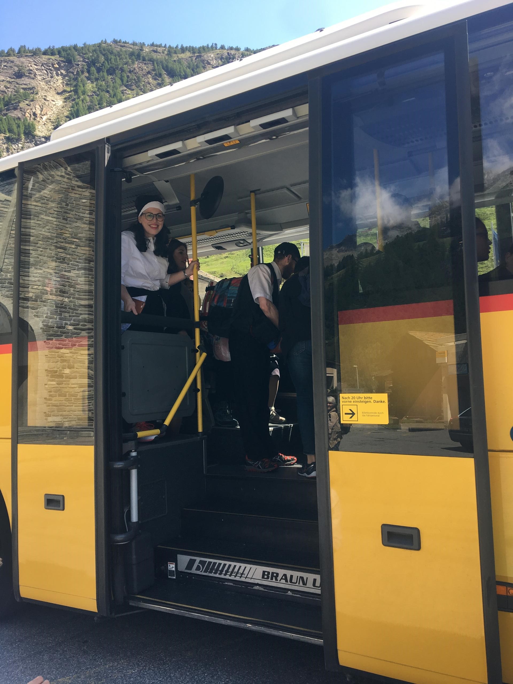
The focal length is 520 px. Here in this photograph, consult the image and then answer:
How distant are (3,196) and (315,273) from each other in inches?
89.2

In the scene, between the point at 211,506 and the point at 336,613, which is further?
the point at 211,506

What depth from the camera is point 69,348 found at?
3.01m

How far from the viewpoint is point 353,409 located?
7.17 ft

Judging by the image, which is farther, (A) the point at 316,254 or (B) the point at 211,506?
(B) the point at 211,506

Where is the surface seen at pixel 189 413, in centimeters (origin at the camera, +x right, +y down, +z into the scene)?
(-49, 52, 383)

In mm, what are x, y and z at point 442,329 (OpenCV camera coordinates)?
(720, -47, 2031)

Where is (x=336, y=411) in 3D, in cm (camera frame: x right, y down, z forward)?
(34, 29, 221)

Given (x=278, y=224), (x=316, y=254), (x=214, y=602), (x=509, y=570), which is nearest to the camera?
(x=509, y=570)

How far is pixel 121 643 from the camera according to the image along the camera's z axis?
3.11 metres

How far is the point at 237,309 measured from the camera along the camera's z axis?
385 centimetres

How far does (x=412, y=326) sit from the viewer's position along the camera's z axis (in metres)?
2.10

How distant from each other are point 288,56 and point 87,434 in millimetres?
2238

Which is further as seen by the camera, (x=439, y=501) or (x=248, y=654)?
(x=248, y=654)

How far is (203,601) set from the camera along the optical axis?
2.83m

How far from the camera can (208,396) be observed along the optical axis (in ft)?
15.2

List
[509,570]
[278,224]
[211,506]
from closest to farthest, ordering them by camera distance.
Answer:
[509,570] → [211,506] → [278,224]

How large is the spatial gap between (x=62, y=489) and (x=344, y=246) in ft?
6.73

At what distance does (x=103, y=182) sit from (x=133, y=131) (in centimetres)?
33

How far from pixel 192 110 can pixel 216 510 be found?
2.36 m

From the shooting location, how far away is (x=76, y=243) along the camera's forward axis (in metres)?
3.02

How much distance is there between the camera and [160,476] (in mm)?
3334

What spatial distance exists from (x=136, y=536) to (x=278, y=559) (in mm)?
803
